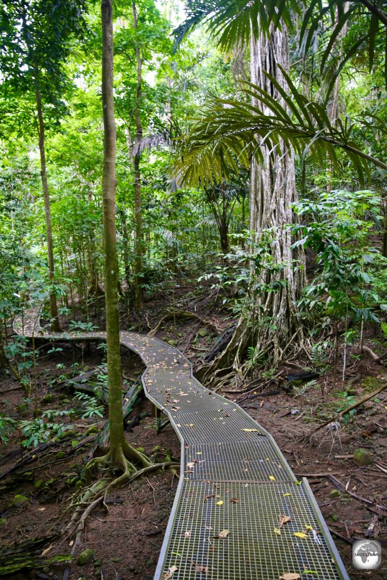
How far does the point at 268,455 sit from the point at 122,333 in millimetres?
5990

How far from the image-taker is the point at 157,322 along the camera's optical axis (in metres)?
9.42

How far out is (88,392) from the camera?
22.4ft

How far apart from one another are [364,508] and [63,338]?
7454 mm

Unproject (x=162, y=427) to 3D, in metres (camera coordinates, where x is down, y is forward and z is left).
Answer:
(1.81, 4.69, 0.41)

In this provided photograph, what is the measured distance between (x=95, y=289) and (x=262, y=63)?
729 cm

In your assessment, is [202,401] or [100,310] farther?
[100,310]

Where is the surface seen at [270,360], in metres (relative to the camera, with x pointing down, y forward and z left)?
(1.02, 5.16, -1.11)

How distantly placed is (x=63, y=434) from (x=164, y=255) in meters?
6.32

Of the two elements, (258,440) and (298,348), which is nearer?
(258,440)

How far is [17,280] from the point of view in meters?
6.10

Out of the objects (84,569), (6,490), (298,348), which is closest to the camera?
(84,569)

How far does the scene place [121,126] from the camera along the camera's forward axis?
916 cm

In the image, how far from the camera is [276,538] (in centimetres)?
200

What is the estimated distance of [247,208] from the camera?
11602 mm

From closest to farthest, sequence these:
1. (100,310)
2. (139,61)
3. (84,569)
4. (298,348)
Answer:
(84,569)
(298,348)
(139,61)
(100,310)

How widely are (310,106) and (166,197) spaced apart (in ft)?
24.4

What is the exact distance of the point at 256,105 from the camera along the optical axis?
5.25 meters

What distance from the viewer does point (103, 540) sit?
2637 millimetres

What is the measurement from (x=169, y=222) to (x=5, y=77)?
446 centimetres

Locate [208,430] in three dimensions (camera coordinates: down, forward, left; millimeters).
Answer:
(1416, 3607, -149)

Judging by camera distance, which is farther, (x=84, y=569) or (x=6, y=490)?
(x=6, y=490)

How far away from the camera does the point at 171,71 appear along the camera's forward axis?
368 inches
